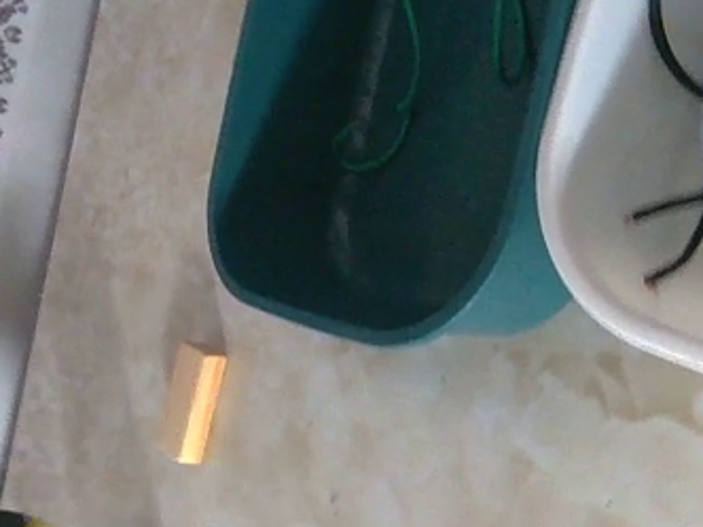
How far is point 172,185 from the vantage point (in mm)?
515

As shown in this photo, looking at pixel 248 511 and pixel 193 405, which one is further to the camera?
pixel 193 405

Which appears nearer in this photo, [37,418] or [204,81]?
[204,81]

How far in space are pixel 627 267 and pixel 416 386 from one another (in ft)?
0.42

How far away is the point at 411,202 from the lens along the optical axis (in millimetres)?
350

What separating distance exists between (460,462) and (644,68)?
0.505 ft

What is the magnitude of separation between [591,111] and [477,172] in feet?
0.33

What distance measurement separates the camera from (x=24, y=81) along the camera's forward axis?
2.266 ft

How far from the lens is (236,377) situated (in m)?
0.43

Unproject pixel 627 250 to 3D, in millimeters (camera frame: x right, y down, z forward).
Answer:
(75, -3, 231)

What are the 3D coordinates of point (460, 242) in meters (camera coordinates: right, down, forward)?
(0.042, -0.008, 0.327)

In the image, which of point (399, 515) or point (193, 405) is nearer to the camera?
point (399, 515)

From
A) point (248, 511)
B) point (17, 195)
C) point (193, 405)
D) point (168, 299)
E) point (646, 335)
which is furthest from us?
point (17, 195)

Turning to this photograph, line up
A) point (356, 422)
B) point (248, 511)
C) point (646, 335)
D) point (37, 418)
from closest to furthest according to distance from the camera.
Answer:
1. point (646, 335)
2. point (356, 422)
3. point (248, 511)
4. point (37, 418)

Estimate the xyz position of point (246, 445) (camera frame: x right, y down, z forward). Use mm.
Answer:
(-53, 91, 413)

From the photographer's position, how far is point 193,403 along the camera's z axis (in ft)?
1.41

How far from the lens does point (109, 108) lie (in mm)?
608

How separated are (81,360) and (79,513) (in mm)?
104

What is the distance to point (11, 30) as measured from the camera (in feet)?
2.23

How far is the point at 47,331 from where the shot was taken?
2.060ft

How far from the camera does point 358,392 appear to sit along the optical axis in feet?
1.18

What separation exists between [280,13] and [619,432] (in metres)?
0.22

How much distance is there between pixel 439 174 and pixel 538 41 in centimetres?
6.3
